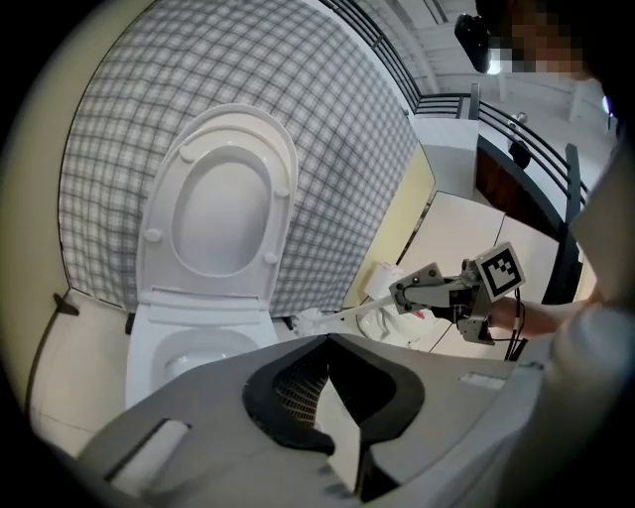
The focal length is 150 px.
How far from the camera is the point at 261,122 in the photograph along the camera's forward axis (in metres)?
0.322

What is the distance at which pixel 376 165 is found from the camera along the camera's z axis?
869 mm

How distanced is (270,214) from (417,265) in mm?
1747

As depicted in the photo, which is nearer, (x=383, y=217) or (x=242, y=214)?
(x=242, y=214)

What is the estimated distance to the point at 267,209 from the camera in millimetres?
393

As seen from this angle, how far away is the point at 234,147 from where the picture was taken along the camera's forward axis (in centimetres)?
27.9

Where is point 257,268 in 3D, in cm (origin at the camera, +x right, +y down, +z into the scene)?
(-18.3, 3.8, 41.5)

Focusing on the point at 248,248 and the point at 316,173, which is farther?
the point at 316,173

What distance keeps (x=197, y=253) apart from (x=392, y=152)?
1261 millimetres

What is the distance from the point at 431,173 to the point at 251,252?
6.310 feet

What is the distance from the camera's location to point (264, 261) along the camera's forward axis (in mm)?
420

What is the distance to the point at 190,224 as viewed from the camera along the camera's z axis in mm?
311

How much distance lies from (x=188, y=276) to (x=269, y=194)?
0.299 metres

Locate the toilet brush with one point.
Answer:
(315, 320)

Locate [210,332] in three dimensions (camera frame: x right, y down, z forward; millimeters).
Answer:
(-288, 204, 317)

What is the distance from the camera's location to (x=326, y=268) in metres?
1.029

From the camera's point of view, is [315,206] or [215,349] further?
[315,206]

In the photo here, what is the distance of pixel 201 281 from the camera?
32.6 centimetres
